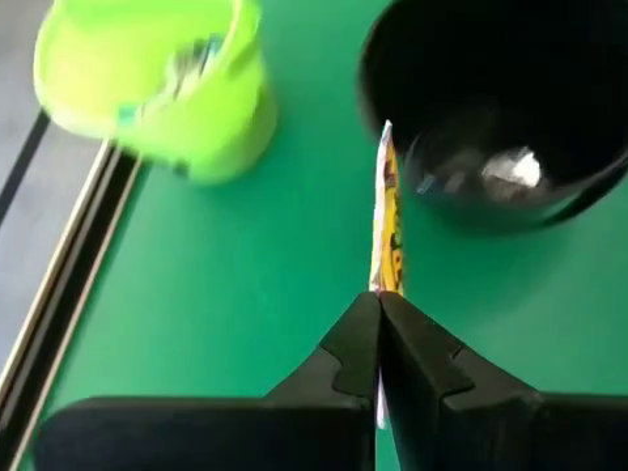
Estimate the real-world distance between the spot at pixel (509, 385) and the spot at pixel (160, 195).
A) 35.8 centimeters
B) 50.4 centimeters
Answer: A
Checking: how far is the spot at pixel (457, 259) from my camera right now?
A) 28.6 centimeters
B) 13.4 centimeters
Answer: A
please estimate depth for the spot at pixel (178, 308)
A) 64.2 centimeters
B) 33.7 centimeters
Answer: B
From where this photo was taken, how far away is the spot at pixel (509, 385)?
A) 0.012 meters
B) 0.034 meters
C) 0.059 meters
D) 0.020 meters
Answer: C
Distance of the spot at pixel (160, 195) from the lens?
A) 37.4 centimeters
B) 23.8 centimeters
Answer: A
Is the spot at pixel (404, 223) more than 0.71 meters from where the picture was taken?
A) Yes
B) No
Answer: B
